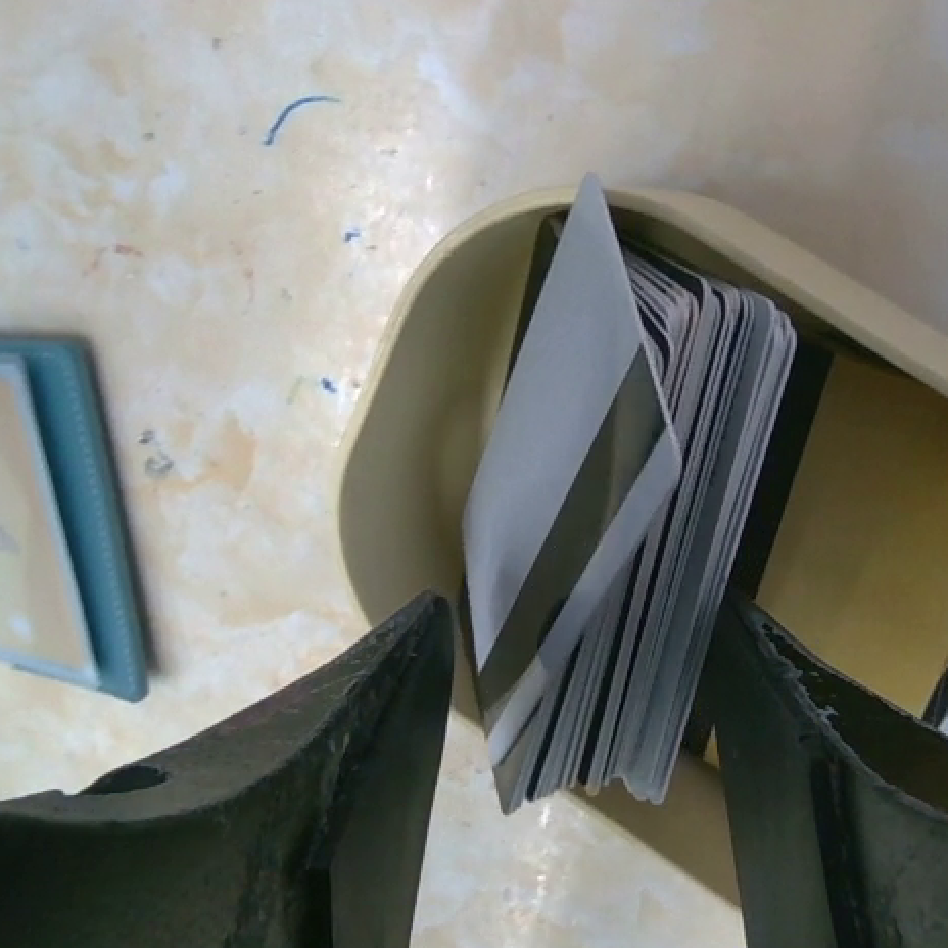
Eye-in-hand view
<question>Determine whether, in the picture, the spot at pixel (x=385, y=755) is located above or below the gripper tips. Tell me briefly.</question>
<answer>In the picture, the spot at pixel (x=385, y=755) is below the gripper tips.</answer>
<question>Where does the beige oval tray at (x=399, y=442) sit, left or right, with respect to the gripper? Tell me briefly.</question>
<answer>Left, that's it.</answer>
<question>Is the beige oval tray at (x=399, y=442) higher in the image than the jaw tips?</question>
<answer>Yes.</answer>
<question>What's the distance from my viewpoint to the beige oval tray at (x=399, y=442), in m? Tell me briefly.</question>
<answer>Somewhere near 0.161 meters.</answer>
